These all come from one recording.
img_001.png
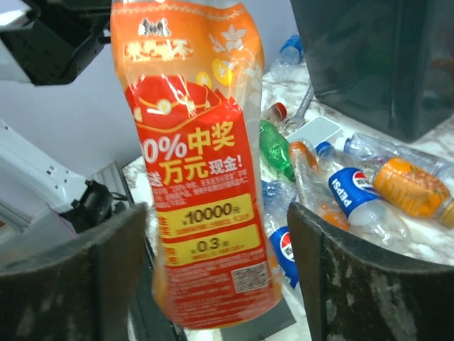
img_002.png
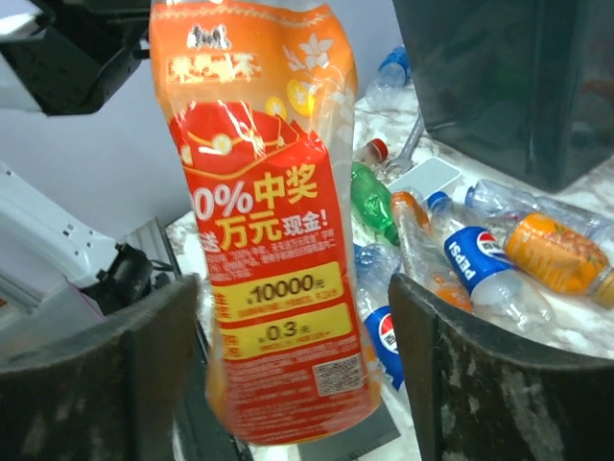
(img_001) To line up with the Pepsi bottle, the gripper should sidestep right.
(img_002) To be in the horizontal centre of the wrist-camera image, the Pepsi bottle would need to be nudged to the left.
